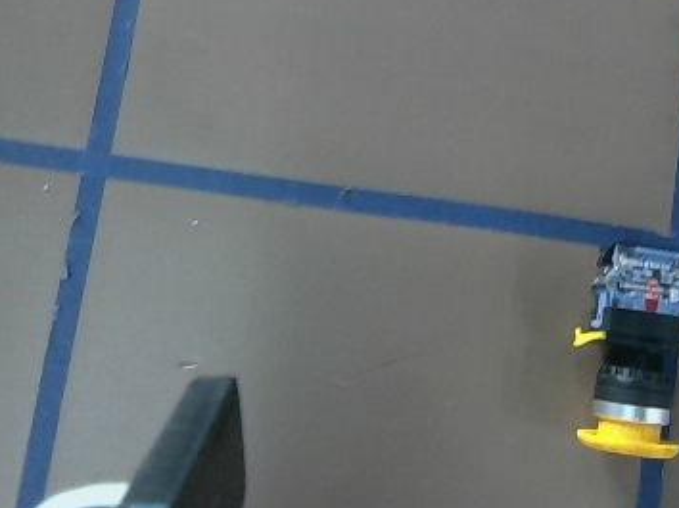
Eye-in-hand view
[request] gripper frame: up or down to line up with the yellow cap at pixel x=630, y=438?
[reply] down
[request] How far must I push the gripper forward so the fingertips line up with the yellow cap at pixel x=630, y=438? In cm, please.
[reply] ~15.8 centimeters
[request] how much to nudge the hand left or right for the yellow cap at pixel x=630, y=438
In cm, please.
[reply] right 5.4 centimeters
